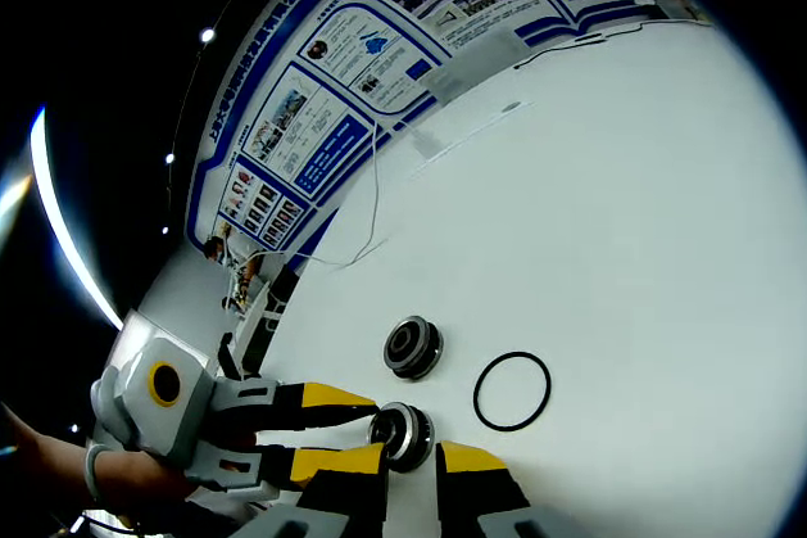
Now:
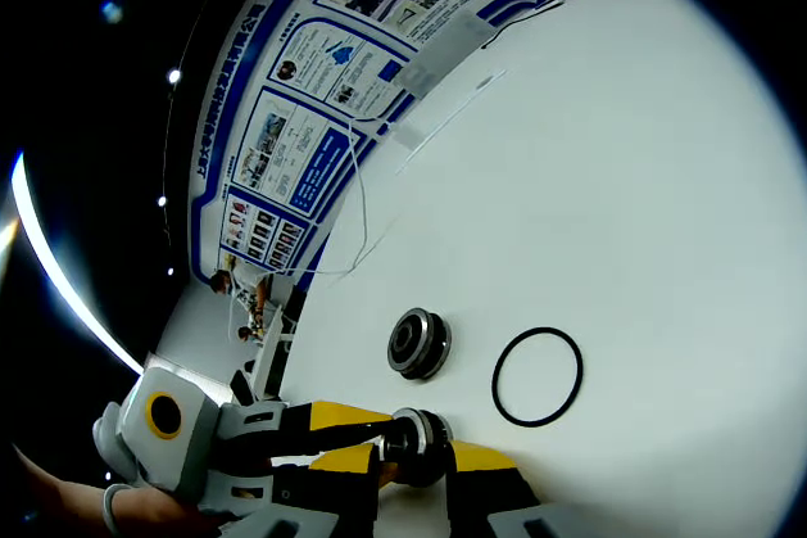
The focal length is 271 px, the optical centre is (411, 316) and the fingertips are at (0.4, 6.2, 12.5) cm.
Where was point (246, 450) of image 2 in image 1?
[239, 423]
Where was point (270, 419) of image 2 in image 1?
[263, 394]
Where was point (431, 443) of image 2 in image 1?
[416, 435]
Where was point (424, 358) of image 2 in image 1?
[417, 361]
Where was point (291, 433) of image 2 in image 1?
[282, 408]
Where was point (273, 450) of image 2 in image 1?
[263, 423]
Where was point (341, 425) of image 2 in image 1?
[330, 405]
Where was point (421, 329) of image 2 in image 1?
[419, 336]
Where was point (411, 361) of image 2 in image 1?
[405, 362]
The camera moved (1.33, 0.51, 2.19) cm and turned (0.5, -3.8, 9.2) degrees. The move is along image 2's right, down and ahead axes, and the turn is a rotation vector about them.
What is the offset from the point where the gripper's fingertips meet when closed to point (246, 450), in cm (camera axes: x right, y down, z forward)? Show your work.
Match in image 1: (239, 423)
Lens distortion: too large to triangulate
Depth by eye ≈ 13.3 cm
Right of the camera ≈ -10.4 cm
Down from the camera ≈ 8.5 cm
Offset = (right, down, depth) − fingertips = (-10.4, 8.5, 13.3) − (0.4, 6.2, 12.5) = (-10.8, 2.3, 0.8) cm
Would the fingertips close on that exact spot? no
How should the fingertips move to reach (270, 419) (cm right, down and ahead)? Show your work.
Match in image 1: (263, 394)
Lens distortion: too large to triangulate
Depth by eye ≈ 14.7 cm
Right of the camera ≈ -9.0 cm
Down from the camera ≈ 6.6 cm
Offset = (right, down, depth) − fingertips = (-9.0, 6.6, 14.7) − (0.4, 6.2, 12.5) = (-9.4, 0.4, 2.2) cm
Would the fingertips close on that exact spot? no
